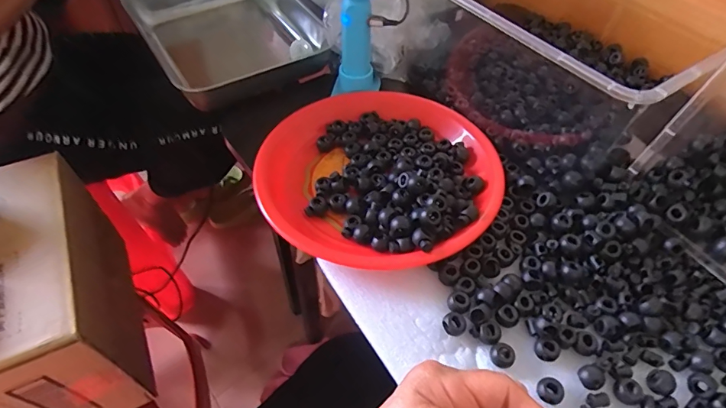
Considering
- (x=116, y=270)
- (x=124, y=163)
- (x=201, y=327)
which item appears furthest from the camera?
(x=201, y=327)

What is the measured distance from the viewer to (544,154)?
0.425 m

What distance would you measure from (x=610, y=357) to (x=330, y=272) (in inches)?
8.80

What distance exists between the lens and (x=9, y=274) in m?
0.444

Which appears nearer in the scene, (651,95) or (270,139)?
(651,95)

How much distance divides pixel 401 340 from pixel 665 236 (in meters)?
0.247

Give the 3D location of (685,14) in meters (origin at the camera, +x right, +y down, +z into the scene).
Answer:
(0.379, -0.222, 0.511)

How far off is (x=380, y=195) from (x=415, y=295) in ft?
0.321

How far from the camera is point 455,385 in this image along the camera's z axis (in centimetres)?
25.8

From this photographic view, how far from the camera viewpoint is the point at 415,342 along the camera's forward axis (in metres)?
0.334

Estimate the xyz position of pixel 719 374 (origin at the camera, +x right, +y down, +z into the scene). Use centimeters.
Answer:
(26.6, 12.7, 32.4)

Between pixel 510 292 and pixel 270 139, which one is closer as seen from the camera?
pixel 510 292

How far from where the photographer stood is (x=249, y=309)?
1.106 meters

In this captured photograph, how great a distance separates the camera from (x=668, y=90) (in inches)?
12.00

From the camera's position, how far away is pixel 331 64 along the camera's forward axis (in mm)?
544

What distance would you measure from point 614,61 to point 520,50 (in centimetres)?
11.1

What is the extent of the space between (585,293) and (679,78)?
0.571 ft

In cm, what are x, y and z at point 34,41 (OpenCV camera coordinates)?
(-51.9, -25.7, 68.8)

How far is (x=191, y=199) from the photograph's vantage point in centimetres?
122.7

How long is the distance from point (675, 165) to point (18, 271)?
65.0 cm

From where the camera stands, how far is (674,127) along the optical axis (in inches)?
14.37

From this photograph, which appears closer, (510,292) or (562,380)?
(562,380)

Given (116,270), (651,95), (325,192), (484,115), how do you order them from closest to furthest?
(651,95) < (325,192) < (484,115) < (116,270)
